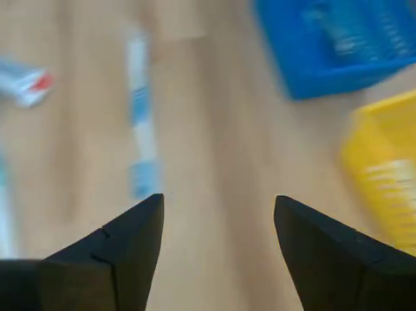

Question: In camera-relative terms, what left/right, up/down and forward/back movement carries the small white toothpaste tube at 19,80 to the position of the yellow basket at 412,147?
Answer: 34.4 cm right, 5.9 cm down, 0.3 cm back

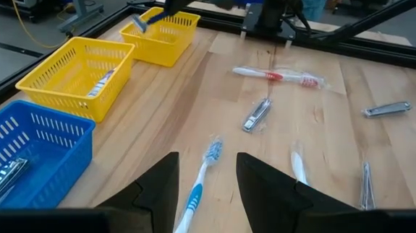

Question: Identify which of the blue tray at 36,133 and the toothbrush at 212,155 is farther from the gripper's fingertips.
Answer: the blue tray

